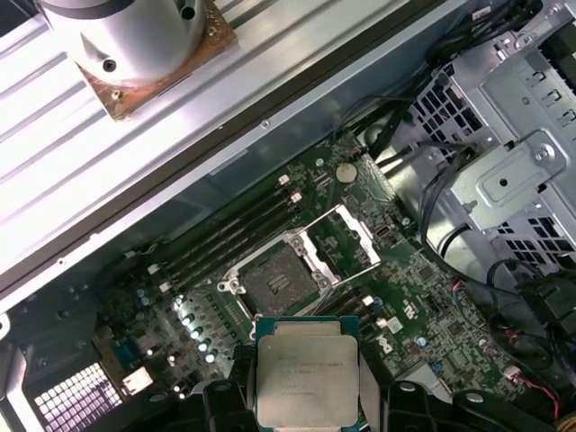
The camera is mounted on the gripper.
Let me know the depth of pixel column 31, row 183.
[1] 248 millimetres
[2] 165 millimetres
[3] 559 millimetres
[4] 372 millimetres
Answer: [4]
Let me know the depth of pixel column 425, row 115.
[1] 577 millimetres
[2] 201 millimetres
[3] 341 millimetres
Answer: [3]
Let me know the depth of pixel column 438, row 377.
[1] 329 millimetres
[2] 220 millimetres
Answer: [1]
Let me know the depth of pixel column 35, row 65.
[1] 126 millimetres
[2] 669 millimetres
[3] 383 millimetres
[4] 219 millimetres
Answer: [3]
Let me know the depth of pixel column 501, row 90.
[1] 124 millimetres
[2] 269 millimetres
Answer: [2]
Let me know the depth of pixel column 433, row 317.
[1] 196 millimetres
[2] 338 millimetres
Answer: [2]
